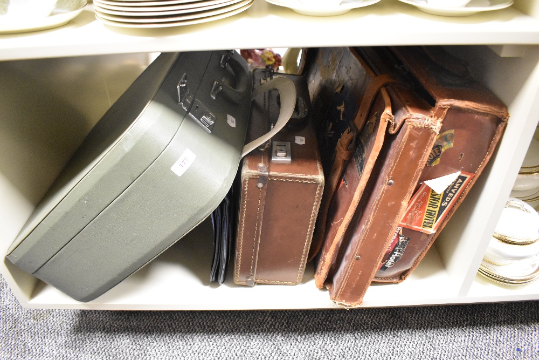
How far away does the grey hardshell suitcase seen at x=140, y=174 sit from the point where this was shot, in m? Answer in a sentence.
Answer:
The grey hardshell suitcase seen at x=140, y=174 lies at roughly 0.808 m from the camera.
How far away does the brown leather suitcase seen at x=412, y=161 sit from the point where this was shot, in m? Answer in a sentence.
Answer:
The brown leather suitcase seen at x=412, y=161 lies at roughly 0.820 m from the camera.
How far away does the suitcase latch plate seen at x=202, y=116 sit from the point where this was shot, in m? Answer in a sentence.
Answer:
The suitcase latch plate seen at x=202, y=116 lies at roughly 0.873 m from the camera.
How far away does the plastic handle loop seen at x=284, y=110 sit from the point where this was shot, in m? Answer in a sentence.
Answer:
The plastic handle loop seen at x=284, y=110 lies at roughly 0.950 m from the camera.
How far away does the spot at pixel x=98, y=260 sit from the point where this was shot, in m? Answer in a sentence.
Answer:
The spot at pixel x=98, y=260 lies at roughly 0.881 m from the camera.
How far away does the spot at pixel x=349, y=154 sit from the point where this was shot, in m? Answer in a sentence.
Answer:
The spot at pixel x=349, y=154 lies at roughly 0.918 m from the camera.
